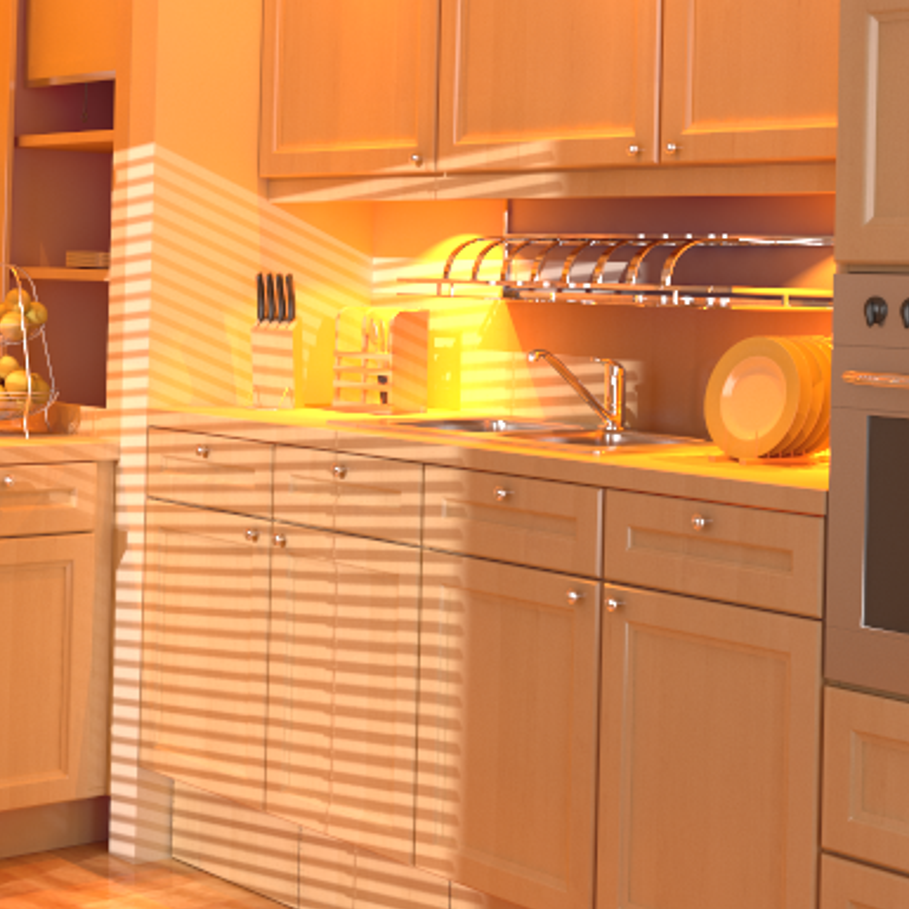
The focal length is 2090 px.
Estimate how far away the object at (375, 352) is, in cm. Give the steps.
Endpoints: (380, 305), (380, 414)
Real size ≈ 23.2 cm
Size in pixels = 414 − 305 = 109 px
Depth = focal length × real size ÷ size in pixels = 2090 × 23.2 ÷ 109 = 444.8 cm
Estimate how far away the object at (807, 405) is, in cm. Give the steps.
Endpoints: (804, 335), (794, 457)
Real size ≈ 20.1 cm
Size in pixels = √((804 − 794)² + (457 − 335)²) = 122 px
Depth = focal length × real size ÷ size in pixels = 2090 × 20.1 ÷ 122 = 344.3 cm
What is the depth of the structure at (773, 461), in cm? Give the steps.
Endpoints: (718, 458), (829, 452)
Real size ≈ 18.4 cm
Size in pixels = √((829 − 718)² + (458 − 452)²) = 111 px
Depth = focal length × real size ÷ size in pixels = 2090 × 18.4 ÷ 111 = 346.5 cm
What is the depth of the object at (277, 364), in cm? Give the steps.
Endpoints: (275, 322), (279, 408)
Real size ≈ 18.6 cm
Size in pixels = √((279 − 275)² + (408 − 322)²) = 86 px
Depth = focal length × real size ÷ size in pixels = 2090 × 18.6 ÷ 86 = 452.0 cm
